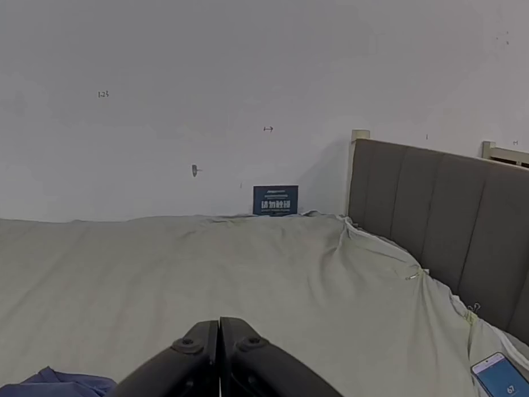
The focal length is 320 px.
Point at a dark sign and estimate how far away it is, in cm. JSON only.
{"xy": [272, 200], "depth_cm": 123.3}
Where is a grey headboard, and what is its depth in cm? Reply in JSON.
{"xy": [492, 231], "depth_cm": 47.3}
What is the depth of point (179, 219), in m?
1.125
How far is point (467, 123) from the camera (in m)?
1.254
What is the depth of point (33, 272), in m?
0.679
